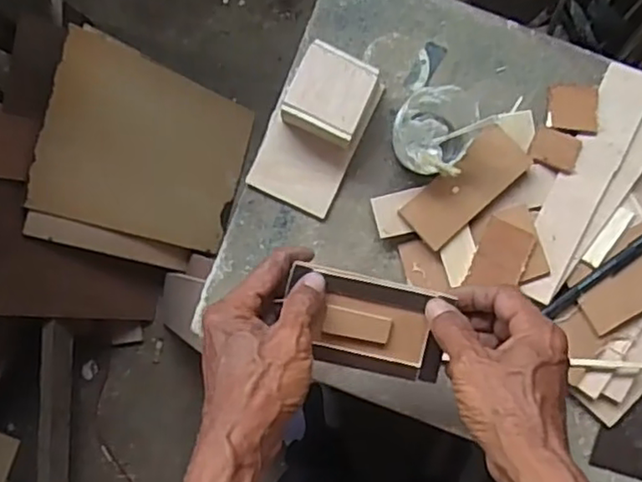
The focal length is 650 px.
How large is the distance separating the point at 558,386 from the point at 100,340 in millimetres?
893

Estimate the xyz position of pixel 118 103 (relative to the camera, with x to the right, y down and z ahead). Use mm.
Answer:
(-290, -197, 937)

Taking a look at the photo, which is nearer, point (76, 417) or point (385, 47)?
point (385, 47)

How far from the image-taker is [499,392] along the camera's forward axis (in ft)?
1.21

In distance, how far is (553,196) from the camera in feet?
1.78

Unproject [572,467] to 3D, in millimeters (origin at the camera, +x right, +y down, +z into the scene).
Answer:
(134, 120, 348)

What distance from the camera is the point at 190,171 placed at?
1035 mm

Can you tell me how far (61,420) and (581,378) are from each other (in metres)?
0.76

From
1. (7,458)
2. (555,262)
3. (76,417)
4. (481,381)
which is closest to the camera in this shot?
(481,381)

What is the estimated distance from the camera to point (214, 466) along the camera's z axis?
341 mm

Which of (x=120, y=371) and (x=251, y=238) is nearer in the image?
(x=251, y=238)

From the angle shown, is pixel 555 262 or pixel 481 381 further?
pixel 555 262

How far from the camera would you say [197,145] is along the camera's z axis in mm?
1028

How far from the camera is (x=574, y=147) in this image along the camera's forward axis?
544 millimetres

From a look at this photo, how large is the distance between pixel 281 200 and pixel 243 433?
0.24 metres

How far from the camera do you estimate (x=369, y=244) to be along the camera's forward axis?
1.821 feet

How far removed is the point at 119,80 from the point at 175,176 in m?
0.17

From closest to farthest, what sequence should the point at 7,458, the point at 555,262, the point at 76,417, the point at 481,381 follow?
the point at 481,381, the point at 555,262, the point at 7,458, the point at 76,417

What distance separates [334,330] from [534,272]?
0.607 ft

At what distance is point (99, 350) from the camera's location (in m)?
1.11

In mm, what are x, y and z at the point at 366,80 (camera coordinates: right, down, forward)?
(36, -127, 518)

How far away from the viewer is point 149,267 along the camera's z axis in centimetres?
104.4

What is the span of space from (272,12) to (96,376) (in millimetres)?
692
